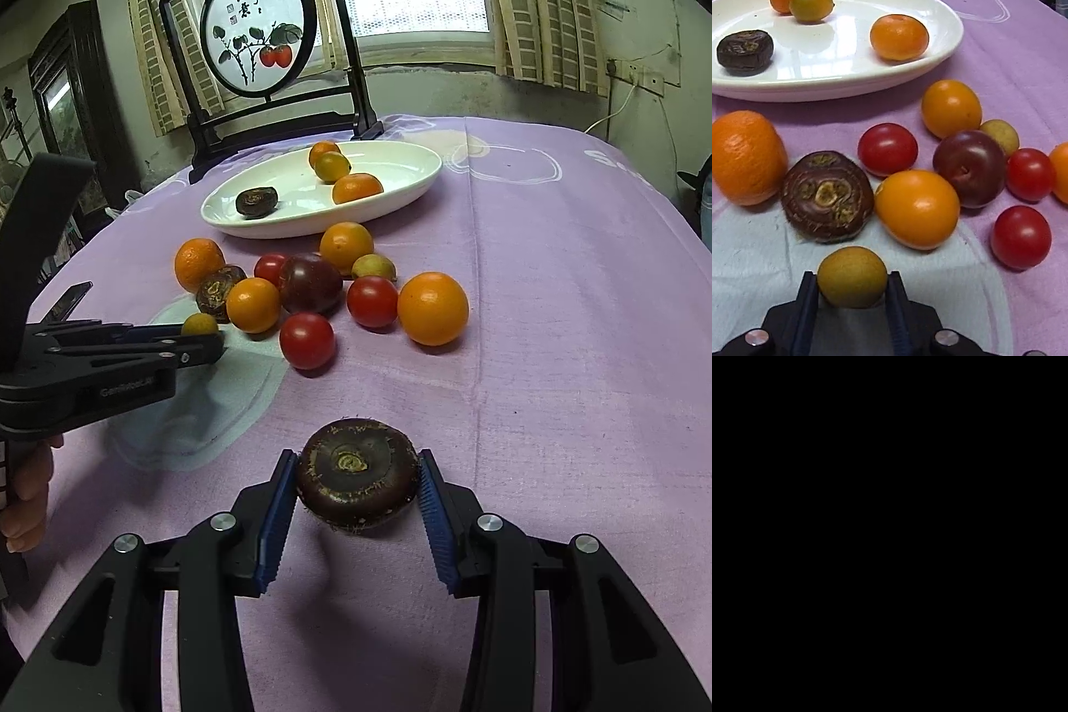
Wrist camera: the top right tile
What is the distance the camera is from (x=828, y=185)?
13.0 centimetres

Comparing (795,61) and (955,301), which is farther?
(795,61)

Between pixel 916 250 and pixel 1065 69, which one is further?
pixel 1065 69

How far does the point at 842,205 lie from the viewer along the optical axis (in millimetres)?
128

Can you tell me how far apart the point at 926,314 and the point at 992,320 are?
0.168ft

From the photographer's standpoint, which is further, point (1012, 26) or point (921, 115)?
point (1012, 26)

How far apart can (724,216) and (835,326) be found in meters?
0.079

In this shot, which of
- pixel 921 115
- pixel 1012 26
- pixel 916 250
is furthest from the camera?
pixel 1012 26

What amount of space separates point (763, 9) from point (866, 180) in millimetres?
269

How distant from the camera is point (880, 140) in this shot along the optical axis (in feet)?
0.487

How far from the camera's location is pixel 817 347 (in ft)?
0.344

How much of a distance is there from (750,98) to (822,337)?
13.8 cm

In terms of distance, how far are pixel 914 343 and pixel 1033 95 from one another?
22.8 cm

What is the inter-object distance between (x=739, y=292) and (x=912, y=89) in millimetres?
173

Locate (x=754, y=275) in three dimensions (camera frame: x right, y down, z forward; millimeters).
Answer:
(-60, 43, 120)

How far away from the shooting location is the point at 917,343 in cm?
7.5

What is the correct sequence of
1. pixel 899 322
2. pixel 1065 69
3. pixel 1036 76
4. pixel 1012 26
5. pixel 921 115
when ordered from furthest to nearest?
pixel 1012 26
pixel 1065 69
pixel 1036 76
pixel 921 115
pixel 899 322

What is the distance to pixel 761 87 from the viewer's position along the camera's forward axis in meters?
0.144

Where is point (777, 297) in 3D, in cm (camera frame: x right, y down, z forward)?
(-4.8, 5.1, 11.6)

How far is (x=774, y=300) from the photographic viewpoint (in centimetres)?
11.4

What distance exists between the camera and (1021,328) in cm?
12.0

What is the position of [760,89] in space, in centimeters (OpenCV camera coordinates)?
(-6.7, -4.9, 14.4)

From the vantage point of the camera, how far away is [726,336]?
3.95 inches
